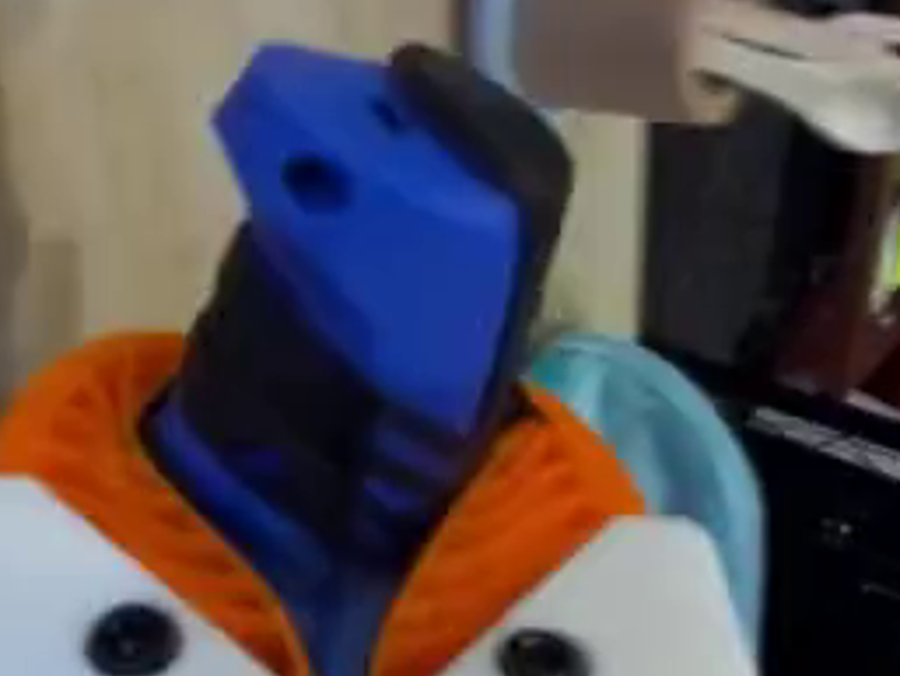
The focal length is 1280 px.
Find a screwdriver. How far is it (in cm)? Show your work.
Position in the image: (362, 334)
Edge pixels: (188, 359), (494, 437)
Span in pixels = sqrt((494 - 188)^2 + (437 - 359)^2) = 316 px
Physical span ≈ 4.1 cm
Depth = focal length * physical span / span in pixels = 1280 * 4.1 / 316 = 16.6 cm
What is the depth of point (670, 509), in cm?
44.7
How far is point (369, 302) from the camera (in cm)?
15.6
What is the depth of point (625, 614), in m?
0.139
